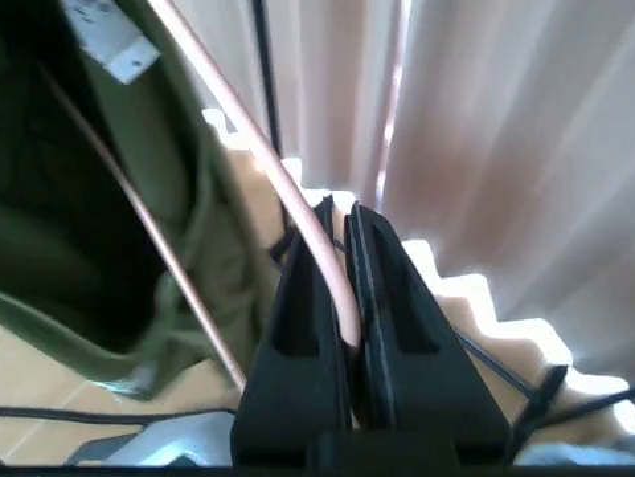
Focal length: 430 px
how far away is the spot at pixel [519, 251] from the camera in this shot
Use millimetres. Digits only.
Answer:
920
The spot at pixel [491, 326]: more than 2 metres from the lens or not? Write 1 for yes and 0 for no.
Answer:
0
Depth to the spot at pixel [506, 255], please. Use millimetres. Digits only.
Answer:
948
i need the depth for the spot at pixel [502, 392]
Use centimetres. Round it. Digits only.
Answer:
97
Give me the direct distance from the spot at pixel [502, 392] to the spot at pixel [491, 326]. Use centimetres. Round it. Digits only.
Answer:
15
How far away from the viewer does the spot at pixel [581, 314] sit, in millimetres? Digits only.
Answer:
951
